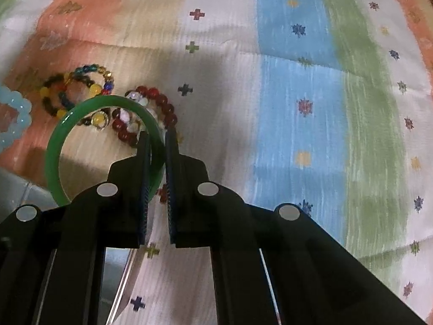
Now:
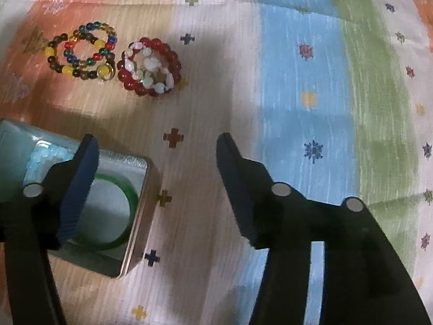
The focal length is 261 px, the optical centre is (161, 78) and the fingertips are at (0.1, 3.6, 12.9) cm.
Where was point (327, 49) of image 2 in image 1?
[327, 106]
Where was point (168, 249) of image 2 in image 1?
[153, 299]
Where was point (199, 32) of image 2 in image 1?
[198, 84]
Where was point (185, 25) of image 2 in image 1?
[184, 74]
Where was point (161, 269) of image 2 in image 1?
[145, 315]
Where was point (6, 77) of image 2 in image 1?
out of view
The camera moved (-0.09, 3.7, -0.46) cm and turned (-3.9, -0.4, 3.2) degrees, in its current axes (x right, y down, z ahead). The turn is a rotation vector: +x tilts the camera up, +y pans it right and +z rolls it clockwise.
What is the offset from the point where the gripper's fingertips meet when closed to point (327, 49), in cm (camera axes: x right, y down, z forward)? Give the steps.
In image 1: (327, 106)
Lens distortion: too large to triangulate
Depth by eye ≈ 26.3 cm
Right of the camera ≈ 19.8 cm
Down from the camera ≈ -3.4 cm
Offset = (right, down, depth) - fingertips = (19.8, -3.4, 26.3) - (0.1, 3.6, 12.9) = (19.7, -7.0, 13.4) cm
Is that point where the fingertips would close? no
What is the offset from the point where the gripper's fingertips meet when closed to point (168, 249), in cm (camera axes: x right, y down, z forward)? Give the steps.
In image 1: (153, 299)
Lens distortion: too large to triangulate
Depth by eye ≈ 18.7 cm
Right of the camera ≈ 0.6 cm
Down from the camera ≈ 14.6 cm
Offset = (right, down, depth) - fingertips = (0.6, 14.6, 18.7) - (0.1, 3.6, 12.9) = (0.5, 11.0, 5.8) cm
Is that point where the fingertips would close? no
